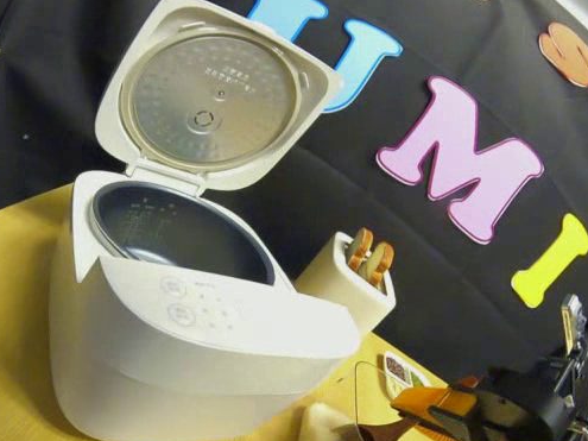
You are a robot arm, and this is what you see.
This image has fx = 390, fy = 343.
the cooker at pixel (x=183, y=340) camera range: 0.186 m
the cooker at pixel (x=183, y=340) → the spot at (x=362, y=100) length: 0.718 m
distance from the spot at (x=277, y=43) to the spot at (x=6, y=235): 0.447 m
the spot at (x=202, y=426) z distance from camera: 0.256 m
